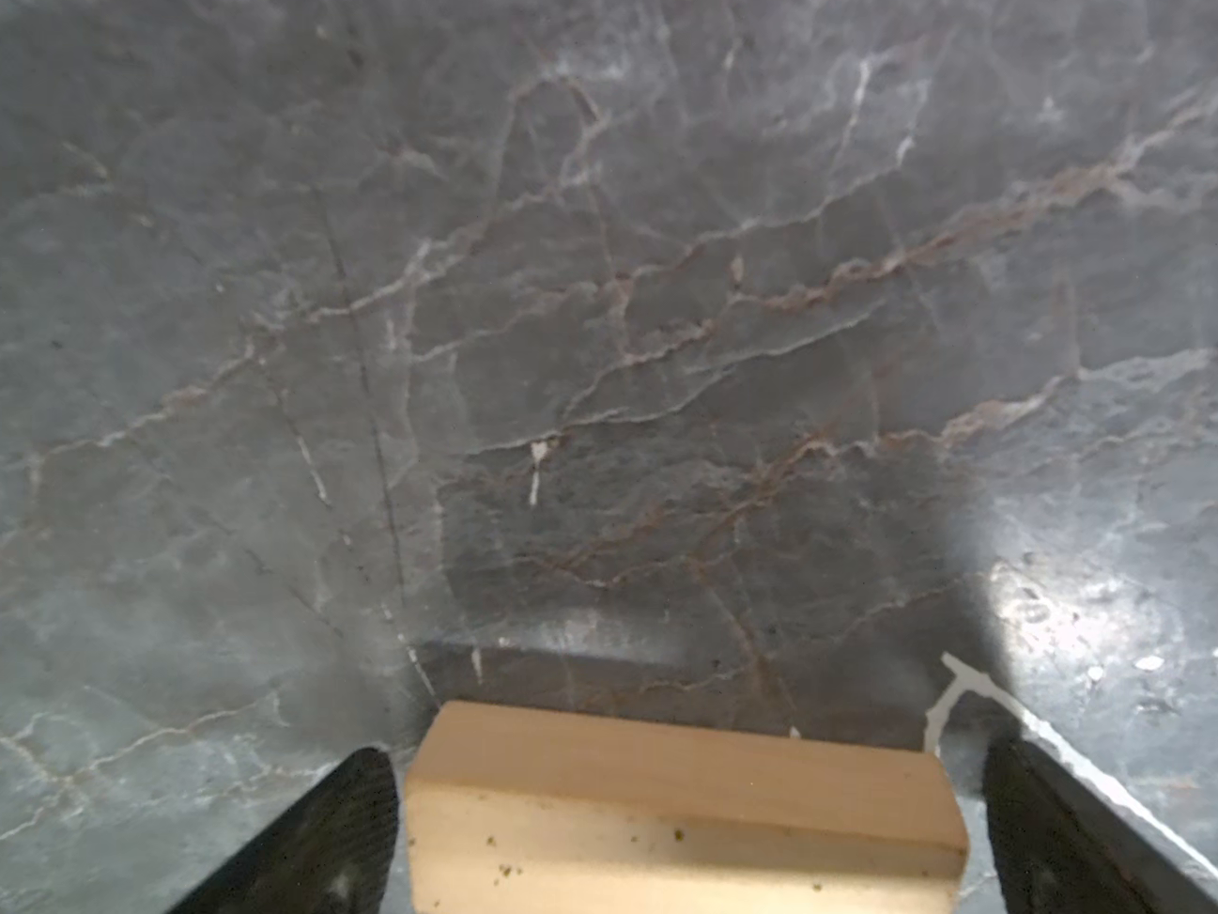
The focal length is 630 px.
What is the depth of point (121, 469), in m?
0.09
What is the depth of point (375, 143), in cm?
7.2
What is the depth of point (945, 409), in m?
0.08
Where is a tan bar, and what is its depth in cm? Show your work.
Pixel: (583, 825)
Edges: (406, 806), (962, 867)
Apparent size = √((962 - 406)² + (867 - 806)²) = 559 px
Real size ≈ 7.4 cm
Depth = focal length × real size / apparent size = 630 × 7.4 / 559 = 8.3 cm
